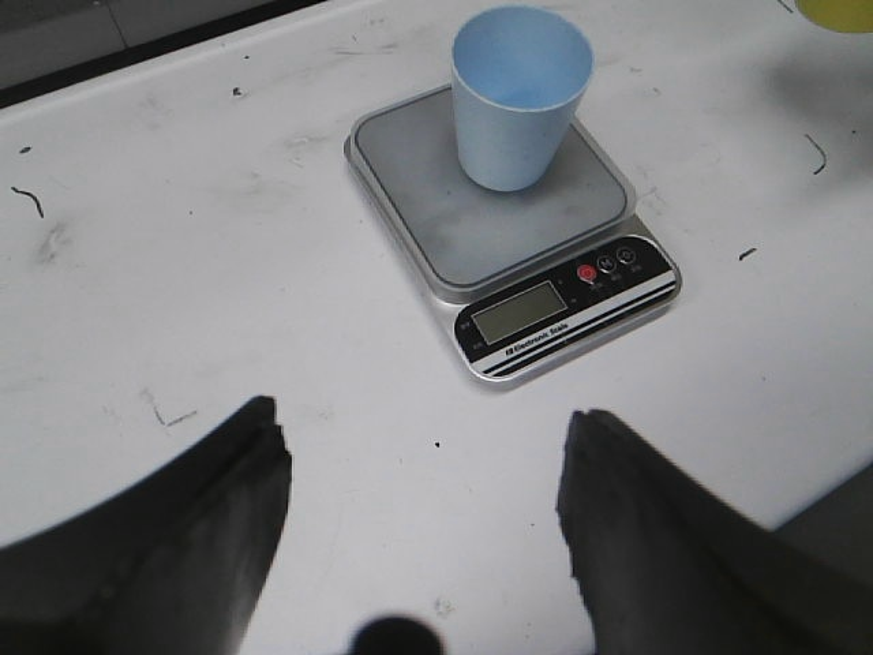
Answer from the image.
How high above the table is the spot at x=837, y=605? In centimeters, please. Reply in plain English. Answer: It's 29.8 cm up.
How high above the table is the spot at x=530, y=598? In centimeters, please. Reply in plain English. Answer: It's 0.0 cm up.
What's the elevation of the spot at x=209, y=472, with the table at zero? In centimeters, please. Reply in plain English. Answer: It's 27.8 cm up.
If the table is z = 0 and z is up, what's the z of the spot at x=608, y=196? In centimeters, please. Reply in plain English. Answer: Its height is 3.5 cm.
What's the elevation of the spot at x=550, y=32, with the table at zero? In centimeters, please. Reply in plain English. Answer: Its height is 11.5 cm.
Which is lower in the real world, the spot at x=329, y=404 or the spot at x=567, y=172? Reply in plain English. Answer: It's the spot at x=329, y=404.
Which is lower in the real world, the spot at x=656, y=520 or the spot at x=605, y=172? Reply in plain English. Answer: It's the spot at x=605, y=172.
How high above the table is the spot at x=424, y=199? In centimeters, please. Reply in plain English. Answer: It's 3.7 cm up.
